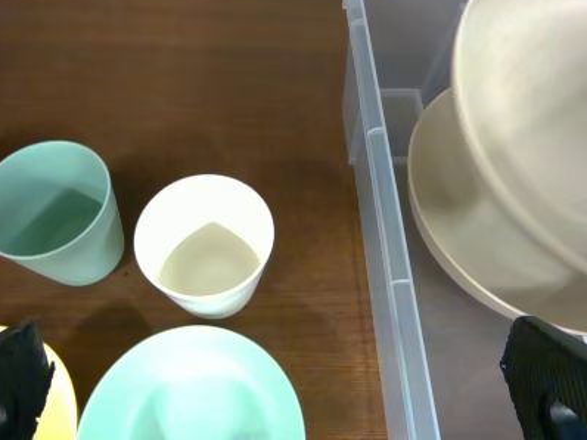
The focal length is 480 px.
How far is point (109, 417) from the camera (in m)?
0.266
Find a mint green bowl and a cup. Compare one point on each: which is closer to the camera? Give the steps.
Mint green bowl: pixel (196, 387), depth: about 30.2 cm
Cup: pixel (46, 216), depth: about 33.6 cm
Compare the depths: 30.2 < 33.6
Answer: mint green bowl
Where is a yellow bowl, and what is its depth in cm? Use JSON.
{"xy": [59, 417], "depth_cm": 28.3}
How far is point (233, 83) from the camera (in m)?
0.440
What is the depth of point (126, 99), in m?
0.426
